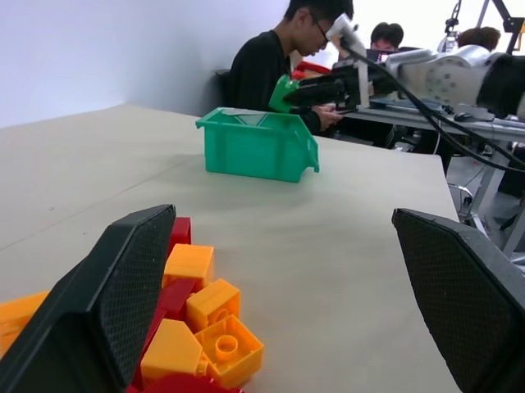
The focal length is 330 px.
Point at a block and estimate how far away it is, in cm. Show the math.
Pixel: (234, 352)
Edges: (206, 328), (250, 376)
Size in pixels = sqrt((250 - 206)^2 + (376 - 328)^2) = 65 px
Actual size: about 3.5 cm
Depth = focal length * actual size / size in pixels = 330 * 3.5 / 65 = 17.8 cm
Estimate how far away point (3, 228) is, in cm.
30.0
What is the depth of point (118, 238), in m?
0.070
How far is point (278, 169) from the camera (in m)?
0.451
